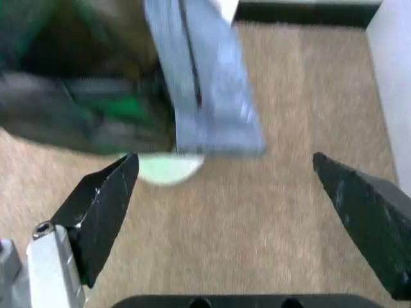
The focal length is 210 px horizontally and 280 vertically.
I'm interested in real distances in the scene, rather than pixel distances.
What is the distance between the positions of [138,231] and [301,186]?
32.7 centimetres

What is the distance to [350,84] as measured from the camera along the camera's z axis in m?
0.485

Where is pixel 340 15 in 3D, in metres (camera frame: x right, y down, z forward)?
(0.319, -0.247, 0.486)

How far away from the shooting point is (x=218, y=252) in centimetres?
38.2

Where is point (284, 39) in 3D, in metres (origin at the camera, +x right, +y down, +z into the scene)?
(0.206, -0.222, 0.531)

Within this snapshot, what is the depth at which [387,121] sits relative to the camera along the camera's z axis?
0.430 m

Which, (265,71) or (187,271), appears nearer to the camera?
(187,271)

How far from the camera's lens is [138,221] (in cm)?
40.7

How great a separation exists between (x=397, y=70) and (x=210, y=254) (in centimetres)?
44.8

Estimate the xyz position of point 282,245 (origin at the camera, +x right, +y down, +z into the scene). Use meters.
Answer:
(0.145, 0.123, 0.382)

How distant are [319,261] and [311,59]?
0.355 metres

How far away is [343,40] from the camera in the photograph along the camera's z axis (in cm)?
52.2

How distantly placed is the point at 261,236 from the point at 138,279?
231mm

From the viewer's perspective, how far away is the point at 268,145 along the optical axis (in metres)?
0.450

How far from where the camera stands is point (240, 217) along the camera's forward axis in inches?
15.78

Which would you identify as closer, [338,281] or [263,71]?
[338,281]

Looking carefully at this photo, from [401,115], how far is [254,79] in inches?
11.29

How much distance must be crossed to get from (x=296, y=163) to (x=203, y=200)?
0.662ft

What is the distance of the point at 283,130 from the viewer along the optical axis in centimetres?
46.0

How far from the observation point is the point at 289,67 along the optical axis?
20.06 inches
